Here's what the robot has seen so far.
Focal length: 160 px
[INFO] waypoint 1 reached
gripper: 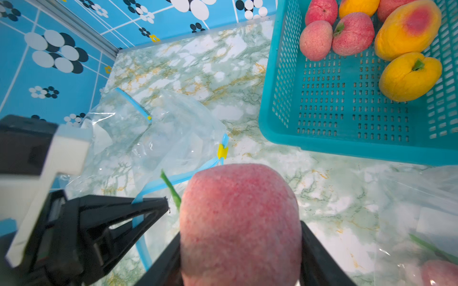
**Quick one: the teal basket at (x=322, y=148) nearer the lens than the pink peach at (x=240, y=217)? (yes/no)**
no

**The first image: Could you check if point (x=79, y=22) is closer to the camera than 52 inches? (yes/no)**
yes

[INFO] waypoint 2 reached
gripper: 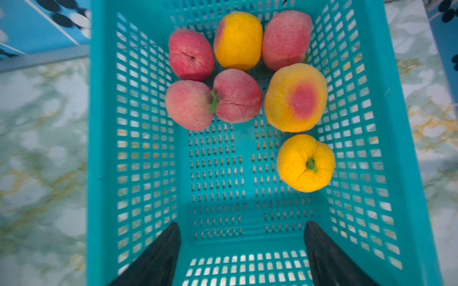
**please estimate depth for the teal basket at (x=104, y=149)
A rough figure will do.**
5 inches

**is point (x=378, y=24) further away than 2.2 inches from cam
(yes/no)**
yes

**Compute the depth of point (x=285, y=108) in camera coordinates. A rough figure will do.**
7 inches

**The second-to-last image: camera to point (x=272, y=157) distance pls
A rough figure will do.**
12 inches

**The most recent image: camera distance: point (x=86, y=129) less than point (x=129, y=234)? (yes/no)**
no

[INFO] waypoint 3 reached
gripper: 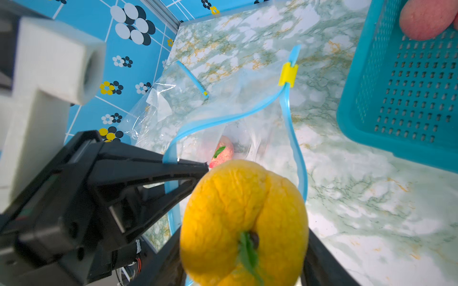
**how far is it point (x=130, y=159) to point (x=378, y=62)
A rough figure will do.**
14 inches

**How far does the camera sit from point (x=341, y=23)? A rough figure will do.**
13 inches

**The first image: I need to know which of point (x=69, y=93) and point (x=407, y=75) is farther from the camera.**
point (x=69, y=93)

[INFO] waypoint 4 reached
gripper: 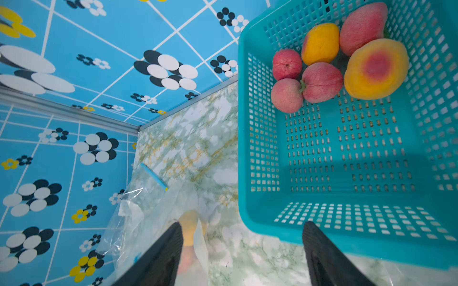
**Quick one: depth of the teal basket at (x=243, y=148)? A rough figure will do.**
10 inches

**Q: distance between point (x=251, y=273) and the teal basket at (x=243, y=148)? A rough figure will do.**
9 inches

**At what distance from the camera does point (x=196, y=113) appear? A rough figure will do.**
21 inches

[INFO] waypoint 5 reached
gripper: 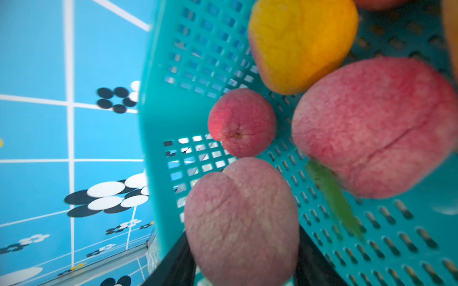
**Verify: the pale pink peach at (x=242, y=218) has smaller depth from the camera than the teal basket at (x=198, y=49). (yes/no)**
yes

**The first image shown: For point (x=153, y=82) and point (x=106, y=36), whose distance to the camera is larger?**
point (x=106, y=36)

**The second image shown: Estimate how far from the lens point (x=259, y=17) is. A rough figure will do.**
8 inches

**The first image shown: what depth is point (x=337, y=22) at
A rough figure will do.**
13 inches

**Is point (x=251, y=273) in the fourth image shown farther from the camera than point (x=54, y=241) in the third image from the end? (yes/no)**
yes

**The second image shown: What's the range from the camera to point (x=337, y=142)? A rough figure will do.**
7 inches

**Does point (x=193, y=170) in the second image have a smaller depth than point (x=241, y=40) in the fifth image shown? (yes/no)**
no

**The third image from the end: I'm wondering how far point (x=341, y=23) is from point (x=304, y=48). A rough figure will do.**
3 inches

